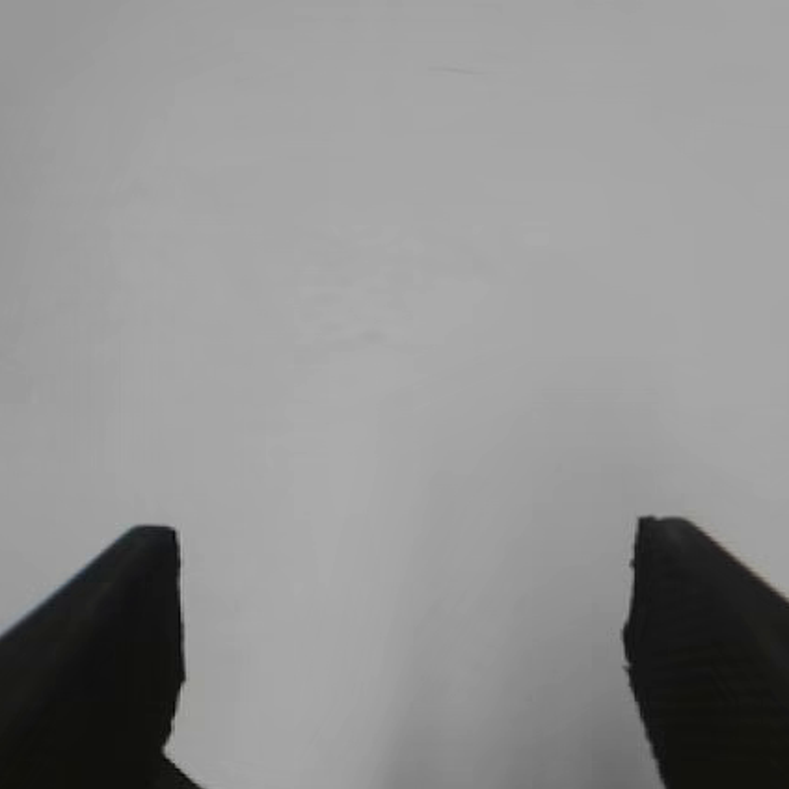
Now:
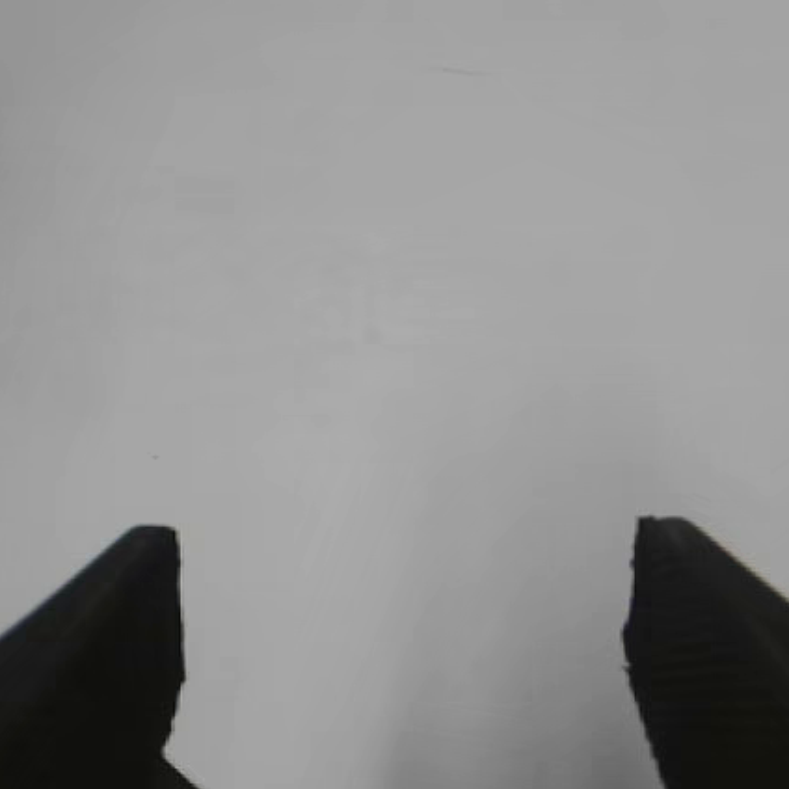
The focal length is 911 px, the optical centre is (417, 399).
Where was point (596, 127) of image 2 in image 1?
[596, 126]
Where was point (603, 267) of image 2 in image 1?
[604, 266]
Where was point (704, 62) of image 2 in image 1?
[704, 61]
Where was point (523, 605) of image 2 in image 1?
[523, 604]
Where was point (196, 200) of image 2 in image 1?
[196, 198]
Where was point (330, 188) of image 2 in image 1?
[330, 187]
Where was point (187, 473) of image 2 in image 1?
[187, 472]
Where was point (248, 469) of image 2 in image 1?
[248, 468]
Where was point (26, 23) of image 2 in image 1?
[26, 20]
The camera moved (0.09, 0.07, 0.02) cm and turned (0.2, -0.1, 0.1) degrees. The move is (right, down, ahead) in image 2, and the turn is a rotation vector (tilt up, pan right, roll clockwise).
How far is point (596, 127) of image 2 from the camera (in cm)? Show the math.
Same point in image 1: (596, 126)
Lens distortion: small
With the camera's turn undone = (596, 126) rotated by (-0.2, 0.1, -0.1) degrees = (597, 129)
Parallax in y = 129 - 127 = 2 px, too small to triangulate
Depth by eye ≈ 54.4 cm
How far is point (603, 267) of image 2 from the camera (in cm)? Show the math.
Same point in image 1: (604, 266)
Lens distortion: small
With the camera's turn undone = (604, 266) rotated by (-0.2, 0.1, -0.1) degrees = (605, 269)
Parallax in x = 605 - 603 = 2 px, too small to triangulate
Depth by eye ≈ 48.0 cm
